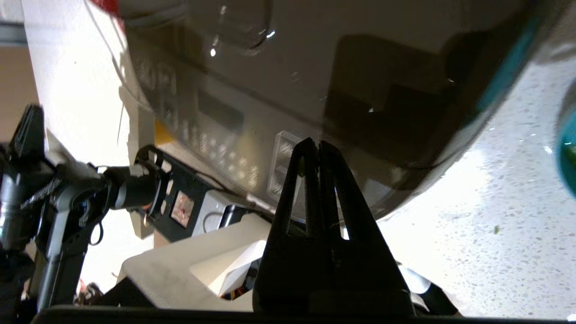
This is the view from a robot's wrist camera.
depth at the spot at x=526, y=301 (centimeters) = 28.3
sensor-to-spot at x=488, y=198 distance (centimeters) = 28.3
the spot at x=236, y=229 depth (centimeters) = 41.0
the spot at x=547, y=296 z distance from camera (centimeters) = 27.2
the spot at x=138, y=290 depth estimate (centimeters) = 25.0
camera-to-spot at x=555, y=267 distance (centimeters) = 26.4
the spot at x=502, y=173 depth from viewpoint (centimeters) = 27.4
